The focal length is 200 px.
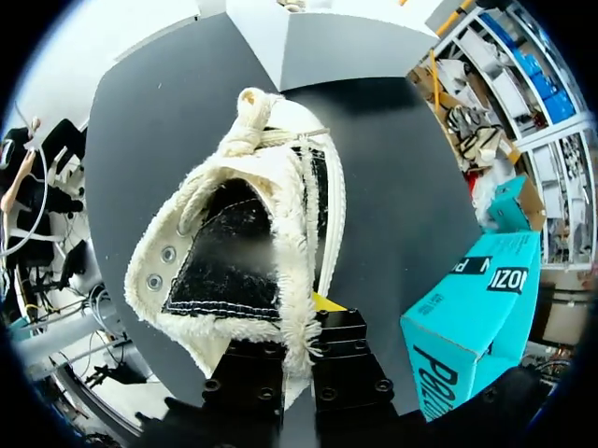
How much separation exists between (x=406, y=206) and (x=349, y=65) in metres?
0.239

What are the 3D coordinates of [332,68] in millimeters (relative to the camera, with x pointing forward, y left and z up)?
(229, -48, 230)

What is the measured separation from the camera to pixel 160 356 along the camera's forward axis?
0.189 m

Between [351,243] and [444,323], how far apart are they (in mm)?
171

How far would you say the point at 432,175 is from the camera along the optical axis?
27.9 centimetres

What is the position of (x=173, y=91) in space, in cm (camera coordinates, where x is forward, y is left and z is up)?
(22.5, 21.3, 21.7)

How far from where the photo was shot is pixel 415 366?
9.14 inches

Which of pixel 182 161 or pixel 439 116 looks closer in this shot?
pixel 182 161

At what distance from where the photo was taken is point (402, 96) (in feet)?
0.943

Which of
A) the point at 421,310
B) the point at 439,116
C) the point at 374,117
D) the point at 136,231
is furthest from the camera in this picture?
the point at 439,116

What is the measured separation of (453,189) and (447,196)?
0.031 m

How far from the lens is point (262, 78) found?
0.248 meters

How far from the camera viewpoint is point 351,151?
258 mm

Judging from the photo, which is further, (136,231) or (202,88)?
(202,88)

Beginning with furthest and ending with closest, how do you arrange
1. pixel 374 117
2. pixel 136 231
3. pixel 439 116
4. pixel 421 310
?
pixel 439 116 → pixel 374 117 → pixel 421 310 → pixel 136 231

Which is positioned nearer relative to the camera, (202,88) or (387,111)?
(202,88)

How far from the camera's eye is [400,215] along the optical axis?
0.262m

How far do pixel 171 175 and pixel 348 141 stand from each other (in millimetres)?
250

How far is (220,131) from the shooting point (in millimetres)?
233

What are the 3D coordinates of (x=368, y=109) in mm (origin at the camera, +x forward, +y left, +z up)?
(270, -110, 182)

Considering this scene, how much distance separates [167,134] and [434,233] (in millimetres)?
441

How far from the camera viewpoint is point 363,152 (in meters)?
0.260

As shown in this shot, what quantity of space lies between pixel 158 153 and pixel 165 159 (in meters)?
0.019
